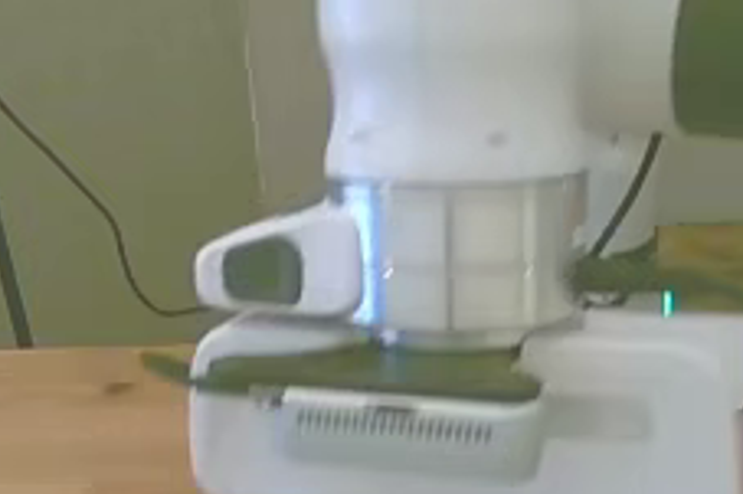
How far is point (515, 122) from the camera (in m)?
0.393
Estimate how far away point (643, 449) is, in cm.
42.4
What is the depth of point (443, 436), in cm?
44.7
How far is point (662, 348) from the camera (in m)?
0.411
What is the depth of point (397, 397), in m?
0.451
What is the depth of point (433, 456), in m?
0.450
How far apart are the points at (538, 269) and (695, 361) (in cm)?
5.8
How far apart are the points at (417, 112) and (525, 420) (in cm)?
11.1
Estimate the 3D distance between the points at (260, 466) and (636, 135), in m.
0.189
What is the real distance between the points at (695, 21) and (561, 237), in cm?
9.4
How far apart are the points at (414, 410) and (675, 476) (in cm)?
9.3
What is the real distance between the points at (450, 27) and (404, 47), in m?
0.015
